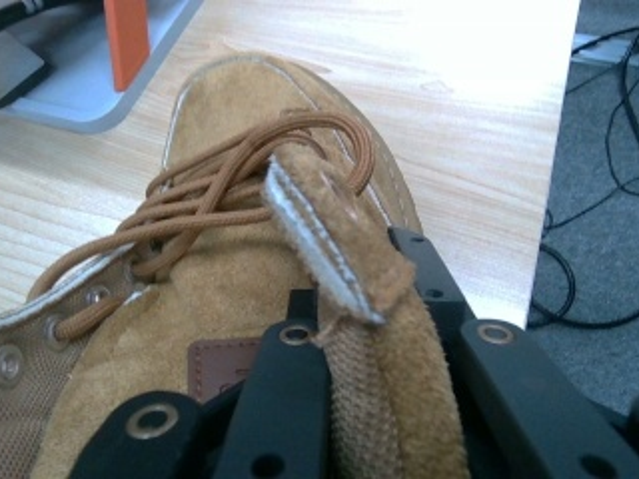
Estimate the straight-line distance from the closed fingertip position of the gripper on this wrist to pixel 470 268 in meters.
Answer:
0.135

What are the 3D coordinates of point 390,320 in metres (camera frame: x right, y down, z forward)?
(0.011, 0.013, 0.069)

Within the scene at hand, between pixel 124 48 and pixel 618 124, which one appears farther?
pixel 618 124

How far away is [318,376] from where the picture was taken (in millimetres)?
66

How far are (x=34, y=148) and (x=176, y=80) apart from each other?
10.6 centimetres

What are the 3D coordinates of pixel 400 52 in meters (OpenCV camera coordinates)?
(0.057, -0.130, 0.300)

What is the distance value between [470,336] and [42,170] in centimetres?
30.7

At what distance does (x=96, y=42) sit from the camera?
0.329 meters

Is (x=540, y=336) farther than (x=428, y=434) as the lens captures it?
Yes

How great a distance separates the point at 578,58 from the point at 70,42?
1179 mm

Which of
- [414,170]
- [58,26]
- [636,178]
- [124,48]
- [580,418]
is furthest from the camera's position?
[636,178]

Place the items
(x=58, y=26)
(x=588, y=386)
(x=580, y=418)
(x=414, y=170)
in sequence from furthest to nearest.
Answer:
(x=588, y=386)
(x=58, y=26)
(x=414, y=170)
(x=580, y=418)

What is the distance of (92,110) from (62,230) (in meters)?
0.085

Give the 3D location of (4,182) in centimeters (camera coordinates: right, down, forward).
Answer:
(-20.7, -3.7, 29.0)

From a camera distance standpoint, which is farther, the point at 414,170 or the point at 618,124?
the point at 618,124

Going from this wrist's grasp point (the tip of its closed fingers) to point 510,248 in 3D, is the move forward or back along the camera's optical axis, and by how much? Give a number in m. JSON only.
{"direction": "forward", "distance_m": 0.119}

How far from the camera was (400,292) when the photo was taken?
0.072 meters

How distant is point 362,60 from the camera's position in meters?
0.301

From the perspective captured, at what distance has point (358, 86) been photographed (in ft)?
0.954

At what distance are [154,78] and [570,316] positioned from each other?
85.4cm

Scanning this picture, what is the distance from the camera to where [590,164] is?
962 millimetres

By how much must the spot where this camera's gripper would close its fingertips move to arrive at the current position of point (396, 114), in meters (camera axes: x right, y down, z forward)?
(0.037, -0.087, 0.165)

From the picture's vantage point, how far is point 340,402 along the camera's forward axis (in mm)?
66

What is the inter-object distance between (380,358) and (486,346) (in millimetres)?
19

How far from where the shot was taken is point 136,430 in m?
0.058

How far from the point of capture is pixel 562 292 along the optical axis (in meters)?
0.862

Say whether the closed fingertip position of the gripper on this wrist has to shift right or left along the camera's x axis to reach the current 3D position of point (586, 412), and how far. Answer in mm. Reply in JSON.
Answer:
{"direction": "right", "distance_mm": 23}
